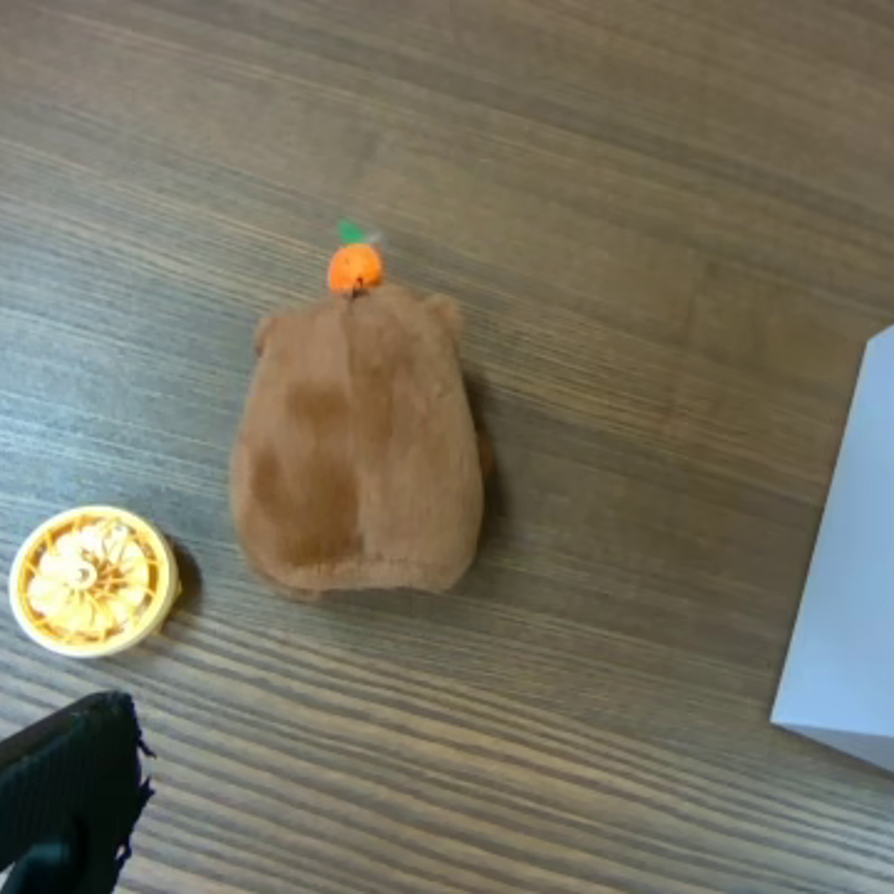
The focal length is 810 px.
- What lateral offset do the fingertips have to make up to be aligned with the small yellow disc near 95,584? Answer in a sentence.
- The lateral shift required before the jaws line up with the small yellow disc near 95,584 is 0.147 meters left.
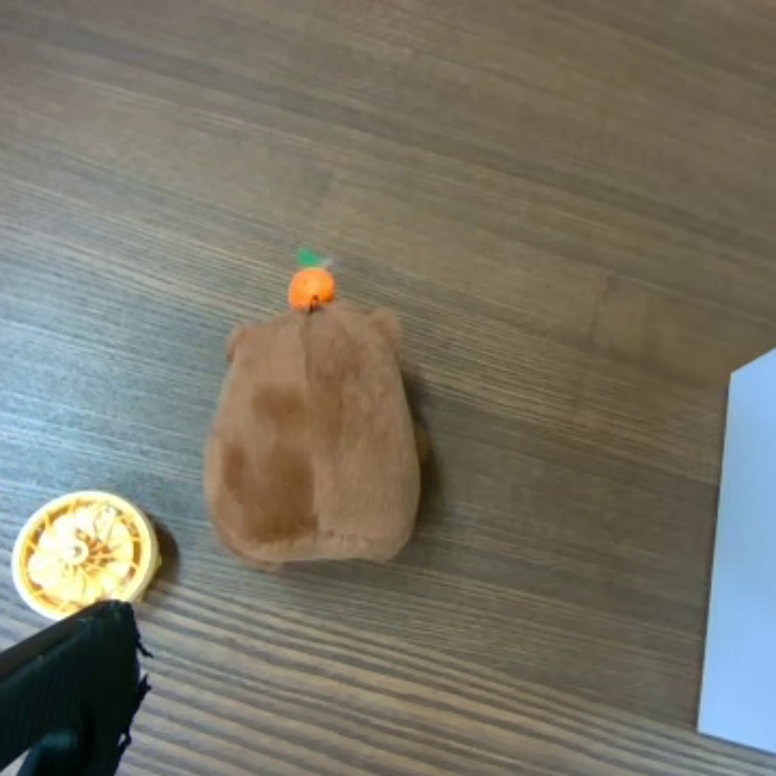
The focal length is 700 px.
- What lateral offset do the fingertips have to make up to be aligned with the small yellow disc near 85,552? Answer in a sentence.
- The lateral shift required before the jaws line up with the small yellow disc near 85,552 is 0.155 meters left.
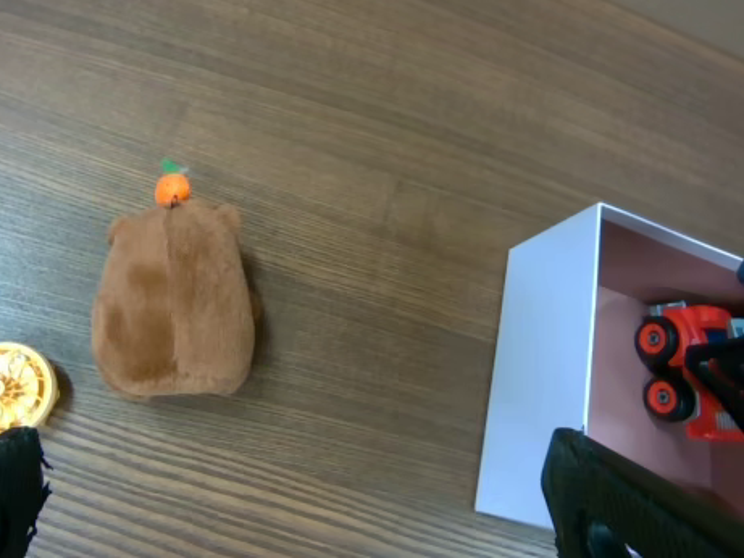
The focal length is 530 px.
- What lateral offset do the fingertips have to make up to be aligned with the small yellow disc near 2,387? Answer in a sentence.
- The lateral shift required before the jaws line up with the small yellow disc near 2,387 is 0.154 meters left.
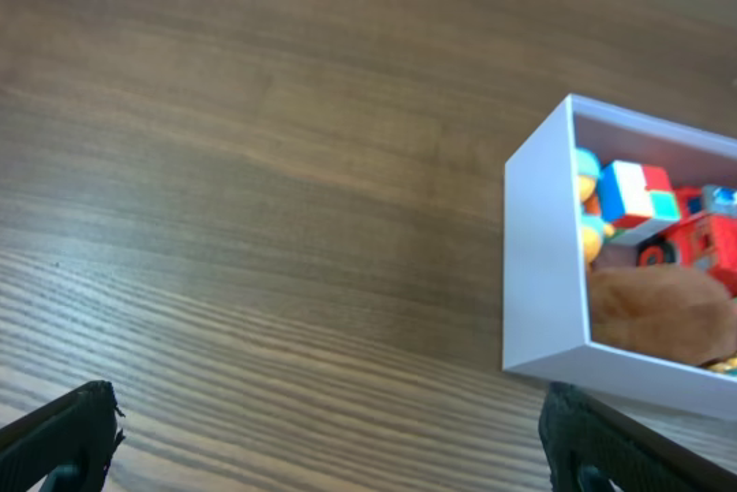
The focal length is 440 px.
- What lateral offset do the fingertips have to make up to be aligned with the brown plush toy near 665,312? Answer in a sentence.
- The lateral shift required before the jaws line up with the brown plush toy near 665,312 is 0.218 meters right.
